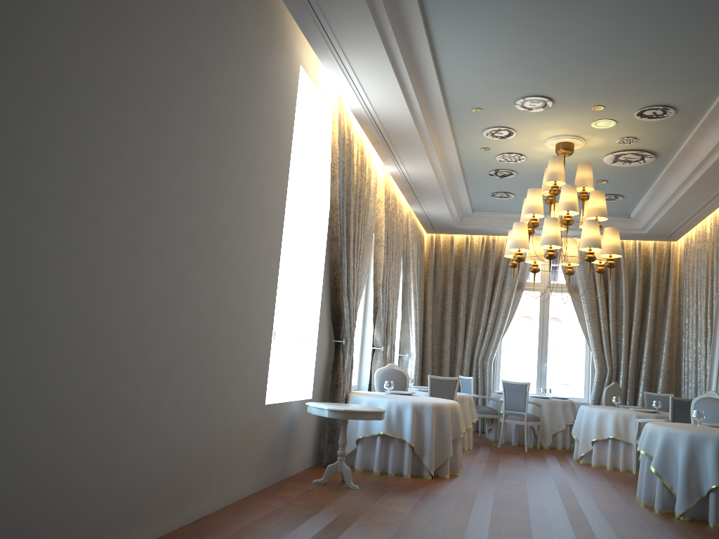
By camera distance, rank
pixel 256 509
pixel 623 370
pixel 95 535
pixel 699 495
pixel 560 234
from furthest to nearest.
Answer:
pixel 623 370 → pixel 560 234 → pixel 699 495 → pixel 256 509 → pixel 95 535

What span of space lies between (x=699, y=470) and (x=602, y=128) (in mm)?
4067

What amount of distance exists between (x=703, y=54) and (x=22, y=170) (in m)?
5.82

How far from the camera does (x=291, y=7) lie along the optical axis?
16.8 feet

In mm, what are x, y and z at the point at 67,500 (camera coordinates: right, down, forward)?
(-1486, 1176, 3164)

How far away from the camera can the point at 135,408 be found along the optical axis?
3706 mm

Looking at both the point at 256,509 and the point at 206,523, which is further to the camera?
the point at 256,509

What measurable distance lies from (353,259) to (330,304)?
66cm

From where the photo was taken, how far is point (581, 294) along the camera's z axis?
41.0ft

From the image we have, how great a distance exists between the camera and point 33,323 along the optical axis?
289 centimetres

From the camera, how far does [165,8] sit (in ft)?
12.5

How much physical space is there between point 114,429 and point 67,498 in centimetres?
45

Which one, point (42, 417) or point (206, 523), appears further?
point (206, 523)

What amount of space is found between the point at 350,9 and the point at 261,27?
754 millimetres

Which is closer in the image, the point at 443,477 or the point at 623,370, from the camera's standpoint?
the point at 443,477

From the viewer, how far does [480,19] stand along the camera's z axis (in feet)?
18.2

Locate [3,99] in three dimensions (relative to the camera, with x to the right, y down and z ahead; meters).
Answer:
(-1.52, -0.73, 2.66)

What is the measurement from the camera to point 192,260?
14.0 feet

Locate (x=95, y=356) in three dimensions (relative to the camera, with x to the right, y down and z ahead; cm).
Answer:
(-141, 46, 333)

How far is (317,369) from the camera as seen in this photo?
23.3ft

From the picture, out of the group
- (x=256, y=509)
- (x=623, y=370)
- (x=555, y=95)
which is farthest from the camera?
(x=623, y=370)

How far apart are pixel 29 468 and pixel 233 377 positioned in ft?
7.05

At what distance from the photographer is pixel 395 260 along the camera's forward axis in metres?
10.3
